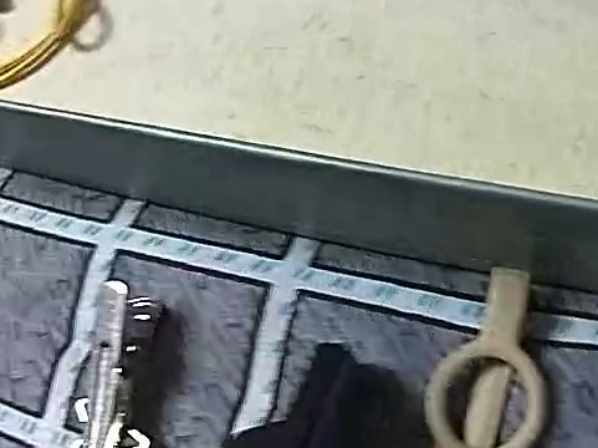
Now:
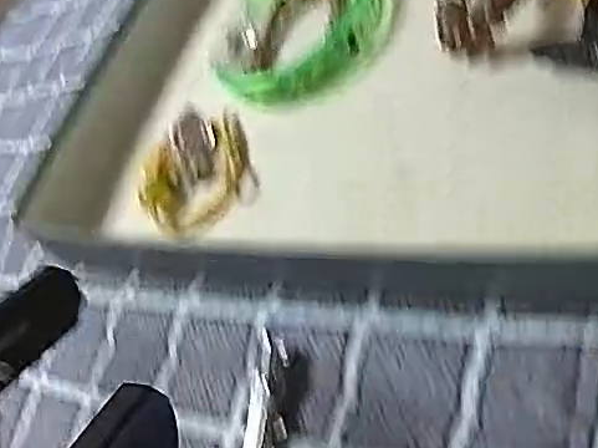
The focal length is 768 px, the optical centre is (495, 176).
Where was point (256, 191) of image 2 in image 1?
[108, 34]
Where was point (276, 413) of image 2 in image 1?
[129, 410]
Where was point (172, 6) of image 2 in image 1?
out of view
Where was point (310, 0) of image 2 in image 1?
out of view
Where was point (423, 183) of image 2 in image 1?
[390, 65]
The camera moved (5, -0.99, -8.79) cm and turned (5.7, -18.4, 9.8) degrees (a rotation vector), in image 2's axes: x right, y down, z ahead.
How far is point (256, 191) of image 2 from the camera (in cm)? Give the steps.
Match in image 1: (108, 34)
Lens distortion: too large to triangulate
Estimated depth ≈ 27.6 cm
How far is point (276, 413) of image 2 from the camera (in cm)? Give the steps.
Match in image 1: (129, 410)
Lens distortion: too large to triangulate
Estimated depth ≈ 21.9 cm
